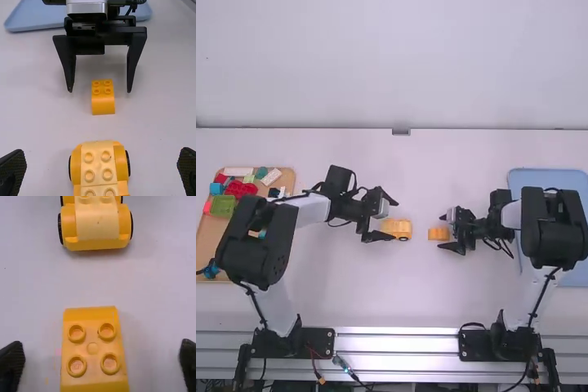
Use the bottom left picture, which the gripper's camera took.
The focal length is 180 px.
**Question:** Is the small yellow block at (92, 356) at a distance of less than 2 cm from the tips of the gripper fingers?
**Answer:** Yes.

